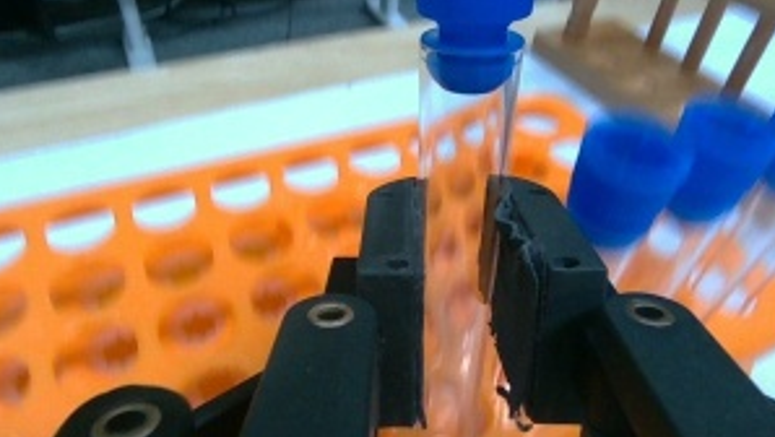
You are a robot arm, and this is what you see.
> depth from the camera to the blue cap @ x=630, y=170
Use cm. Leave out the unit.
8.3
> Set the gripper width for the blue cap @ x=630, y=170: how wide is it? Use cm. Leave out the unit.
1.5
